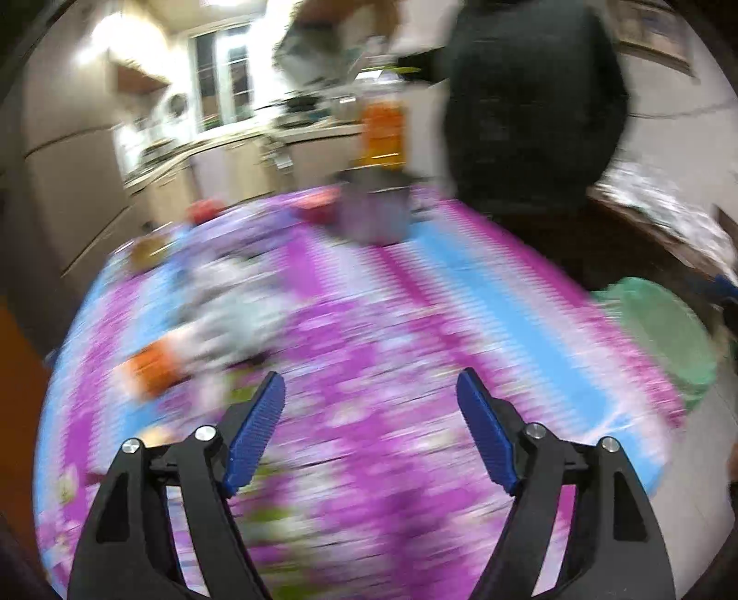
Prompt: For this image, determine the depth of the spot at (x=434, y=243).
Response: 40.1 cm

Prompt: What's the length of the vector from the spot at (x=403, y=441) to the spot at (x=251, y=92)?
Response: 363.1 cm

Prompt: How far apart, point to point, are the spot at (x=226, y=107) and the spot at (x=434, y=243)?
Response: 342.5 cm

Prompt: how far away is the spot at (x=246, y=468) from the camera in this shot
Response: 6.8 cm

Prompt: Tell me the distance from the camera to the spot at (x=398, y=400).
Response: 21.1 cm

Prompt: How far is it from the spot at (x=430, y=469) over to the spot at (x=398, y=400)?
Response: 6.1 cm

